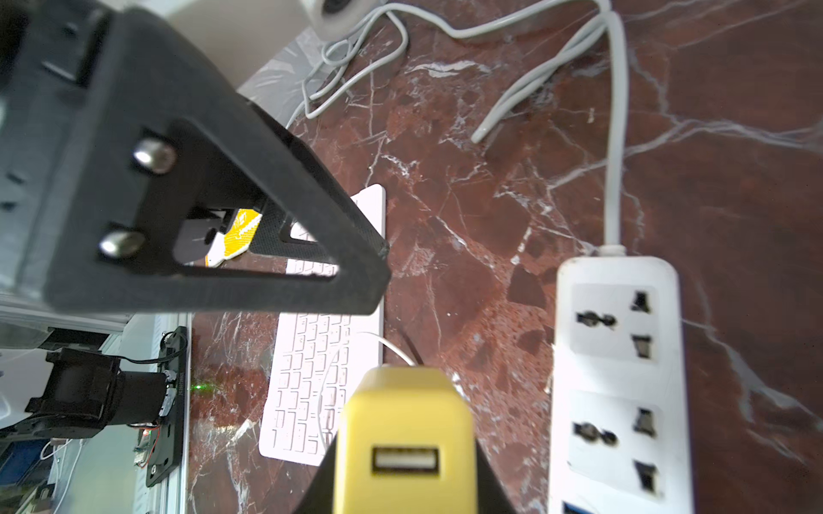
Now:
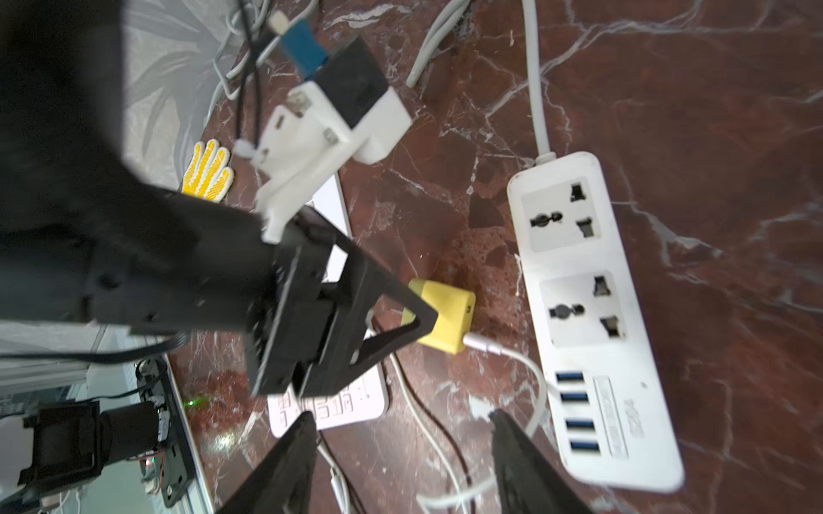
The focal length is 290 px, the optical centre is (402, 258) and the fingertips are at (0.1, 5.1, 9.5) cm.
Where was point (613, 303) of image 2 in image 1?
[656, 449]
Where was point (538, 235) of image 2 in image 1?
[582, 334]
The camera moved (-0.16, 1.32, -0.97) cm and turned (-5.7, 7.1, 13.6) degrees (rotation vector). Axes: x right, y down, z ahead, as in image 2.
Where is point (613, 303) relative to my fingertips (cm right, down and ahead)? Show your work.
Match in image 1: (656, 449)
Lens distortion: small, but non-square pixels can throw off triangulation
Depth by eye ~ 14.5 cm
Right of the camera ~ 10.6 cm
Down from the camera ~ 2.1 cm
Offset = (right, down, depth) - fingertips = (10.6, 2.1, 14.5) - (0.1, 5.1, 9.5) = (10.5, -3.0, 5.0) cm
Would closing now pinch that exact spot? no
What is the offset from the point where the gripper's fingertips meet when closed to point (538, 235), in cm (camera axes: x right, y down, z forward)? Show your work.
Match in image 1: (582, 334)
Lens distortion: small, but non-square pixels can throw off triangulation
Depth by eye ~ 16.7 cm
Right of the camera = (x - centre x) * depth / focal length = (538 - 402) * 16.7 / 290 = 7.8 cm
Down from the camera = (y - centre y) * depth / focal length = (235 - 258) * 16.7 / 290 = -1.3 cm
Offset = (right, down, depth) - fingertips = (7.8, -1.3, 16.7) - (0.1, 5.1, 9.5) = (7.7, -6.4, 7.2) cm
Would closing now pinch that exact spot? no
